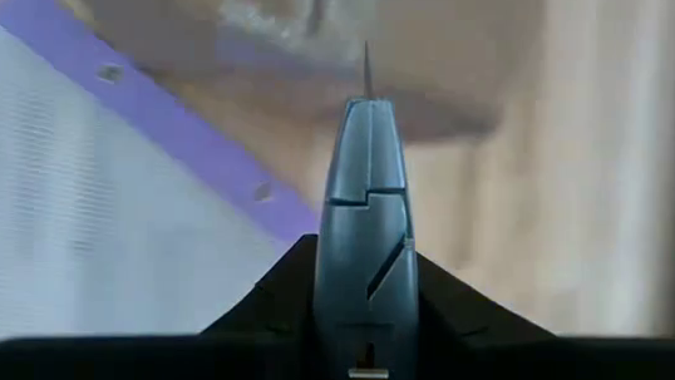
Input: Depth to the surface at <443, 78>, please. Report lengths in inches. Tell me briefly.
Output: The surface at <443, 78> sits about 11.2 in away.
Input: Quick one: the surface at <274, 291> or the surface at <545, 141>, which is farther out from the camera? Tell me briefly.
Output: That would be the surface at <545, 141>.
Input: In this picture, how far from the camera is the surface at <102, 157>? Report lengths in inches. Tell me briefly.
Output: Depth: 8.9 in.
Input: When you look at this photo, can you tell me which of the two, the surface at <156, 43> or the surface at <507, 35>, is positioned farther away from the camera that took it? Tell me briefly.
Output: That's the surface at <507, 35>.
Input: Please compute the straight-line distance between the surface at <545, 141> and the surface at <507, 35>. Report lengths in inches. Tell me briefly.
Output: Roughly 3.2 in in a straight line.
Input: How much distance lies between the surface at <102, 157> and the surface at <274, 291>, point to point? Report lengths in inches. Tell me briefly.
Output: That's roughly 8.0 in.
